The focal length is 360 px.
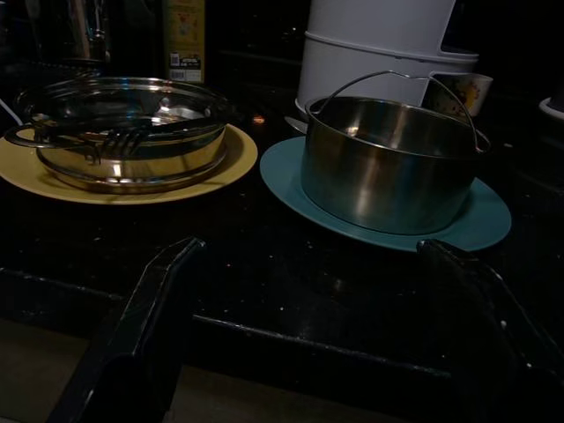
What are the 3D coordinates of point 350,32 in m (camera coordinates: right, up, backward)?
(0.078, 0.205, -0.427)

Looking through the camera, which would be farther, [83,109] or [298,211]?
[83,109]

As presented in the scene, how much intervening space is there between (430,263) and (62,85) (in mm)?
338

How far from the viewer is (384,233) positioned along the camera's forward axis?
0.26m

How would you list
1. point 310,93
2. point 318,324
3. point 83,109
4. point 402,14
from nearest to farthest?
point 318,324 → point 83,109 → point 402,14 → point 310,93

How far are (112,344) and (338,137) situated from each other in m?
0.21

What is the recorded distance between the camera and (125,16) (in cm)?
47.4

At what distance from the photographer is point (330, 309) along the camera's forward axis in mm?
204

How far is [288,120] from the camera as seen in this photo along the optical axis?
0.50 meters

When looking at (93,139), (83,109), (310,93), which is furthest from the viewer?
(310,93)

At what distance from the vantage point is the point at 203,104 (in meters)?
0.36

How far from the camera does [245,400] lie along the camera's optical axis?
250 millimetres

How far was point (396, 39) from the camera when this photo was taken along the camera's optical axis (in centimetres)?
41.1

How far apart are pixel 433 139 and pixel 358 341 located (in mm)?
224

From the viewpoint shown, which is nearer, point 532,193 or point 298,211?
point 298,211

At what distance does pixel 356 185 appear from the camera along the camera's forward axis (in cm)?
25.5

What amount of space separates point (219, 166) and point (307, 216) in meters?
0.11

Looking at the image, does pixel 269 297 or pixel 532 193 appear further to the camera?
pixel 532 193

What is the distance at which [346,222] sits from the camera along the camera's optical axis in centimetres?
26.8

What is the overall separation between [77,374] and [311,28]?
0.50 m

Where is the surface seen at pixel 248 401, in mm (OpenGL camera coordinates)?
(-25, -136, -250)

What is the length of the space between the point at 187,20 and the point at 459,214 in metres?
0.49

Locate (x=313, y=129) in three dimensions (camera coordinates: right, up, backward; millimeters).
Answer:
(22, 57, -272)
